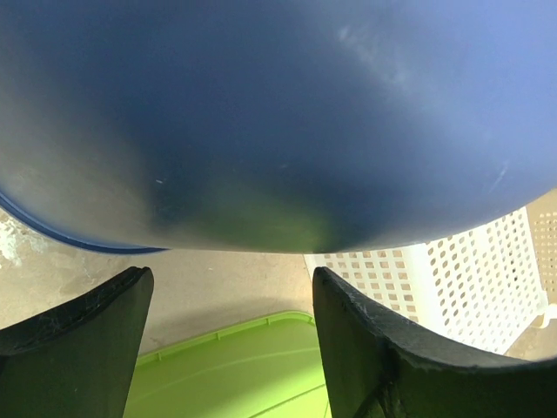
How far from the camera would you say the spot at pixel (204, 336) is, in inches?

It's roughly 12 in from the lens.

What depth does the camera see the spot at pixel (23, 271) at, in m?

The camera is 0.24 m from the spot at pixel (23, 271).

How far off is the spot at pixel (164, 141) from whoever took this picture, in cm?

7 cm.

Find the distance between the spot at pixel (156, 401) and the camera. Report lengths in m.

The camera is 0.24 m from the spot at pixel (156, 401).

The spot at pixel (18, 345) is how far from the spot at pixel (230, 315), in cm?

The distance is about 27 cm.

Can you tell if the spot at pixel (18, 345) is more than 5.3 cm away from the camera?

Yes

